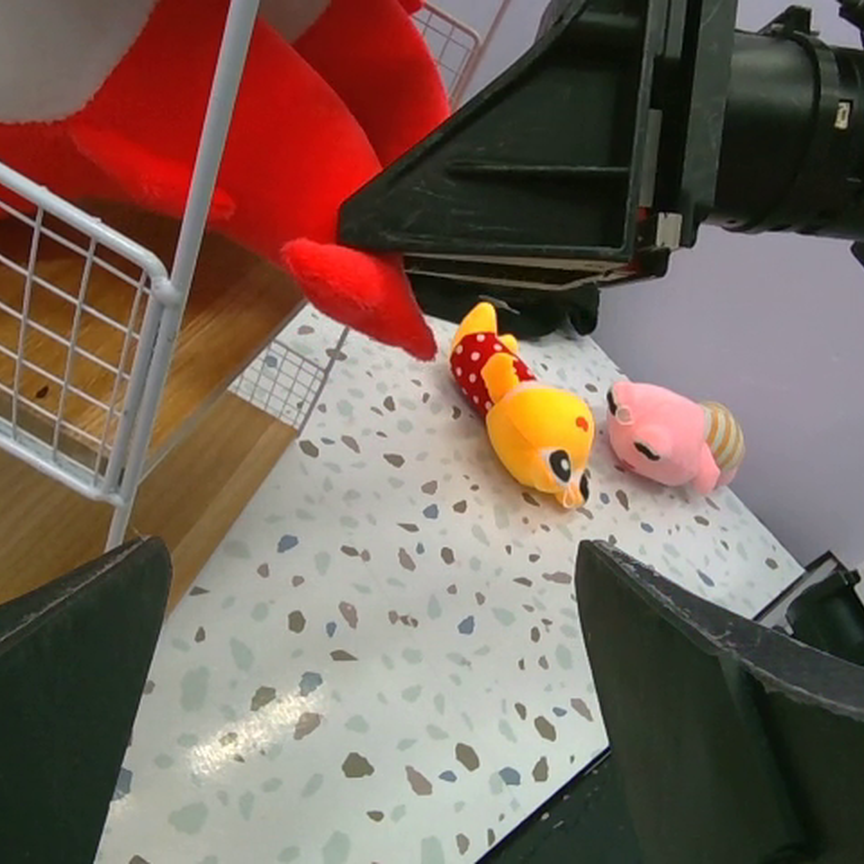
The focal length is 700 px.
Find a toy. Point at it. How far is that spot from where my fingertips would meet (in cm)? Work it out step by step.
Where the fingertips would meet: pixel (370, 554), depth ≈ 14.8 cm
Toy: pixel (539, 423), depth ≈ 60.6 cm
Forward = object depth − fingertip depth = 60.6 − 14.8 = 45.8 cm
Right of the fingertips ≈ 12.0 cm
Down from the fingertips ≈ -3.7 cm
Straight-line distance = √(forward² + right² + down²) = √(45.8² + 12.0² + (-3.7)²) = 47.5 cm
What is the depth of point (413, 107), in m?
0.322
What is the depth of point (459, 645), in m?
0.506
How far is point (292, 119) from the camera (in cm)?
20.2
